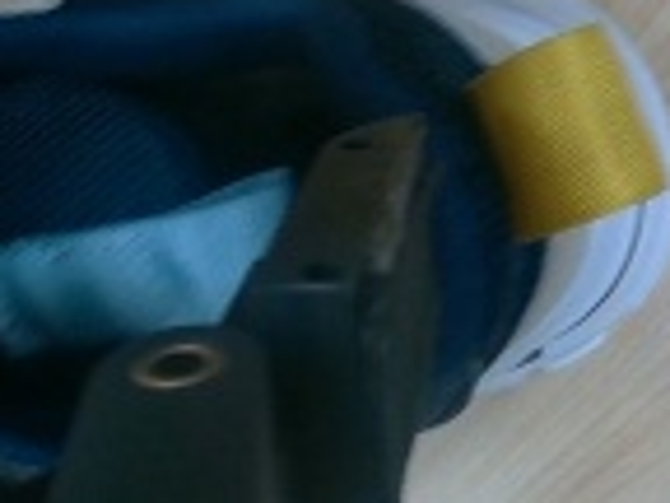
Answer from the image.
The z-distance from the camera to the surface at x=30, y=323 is 135 millimeters.
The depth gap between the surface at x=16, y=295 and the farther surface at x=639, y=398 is 67 millimeters.
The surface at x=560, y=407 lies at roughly 209 millimeters from the camera.
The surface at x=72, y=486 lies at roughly 68 millimeters from the camera.
